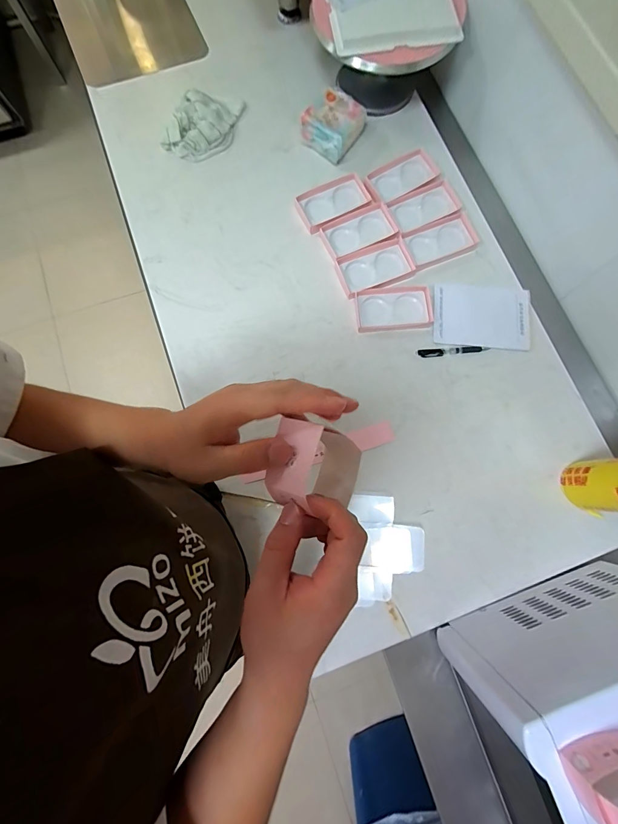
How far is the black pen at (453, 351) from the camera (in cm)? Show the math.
Edges: (416, 354), (487, 348)
Physical size parallel to the image plane ≈ 14.1 cm
Apparent size = √((487 − 416)² + (354 − 348)²) = 71 px
Focal length ≈ 350 px
Depth = focal length × physical size / apparent size = 350 × 14.1 / 71 = 69.5 cm
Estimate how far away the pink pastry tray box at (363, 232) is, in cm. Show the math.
Edges: (325, 246), (390, 216)
Physical size parallel to the image plane ≈ 15.1 cm
Apparent size = √((390 − 325)² + (246 − 216)²) = 72 px
Depth = focal length × physical size / apparent size = 350 × 15.1 / 72 = 73.4 cm
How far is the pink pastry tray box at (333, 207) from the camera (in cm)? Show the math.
Edges: (300, 217), (363, 183)
Physical size parallel to the image plane ≈ 15.1 cm
Apparent size = √((363 − 300)² + (217 − 183)²) = 72 px
Depth = focal length × physical size / apparent size = 350 × 15.1 / 72 = 73.4 cm
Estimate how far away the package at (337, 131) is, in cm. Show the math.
Edges: (351, 97), (310, 149)
Physical size parallel to the image plane ≈ 14.3 cm
Apparent size = √((351 − 310)² + (149 − 97)²) = 66 px
Depth = focal length × physical size / apparent size = 350 × 14.3 / 66 = 75.8 cm
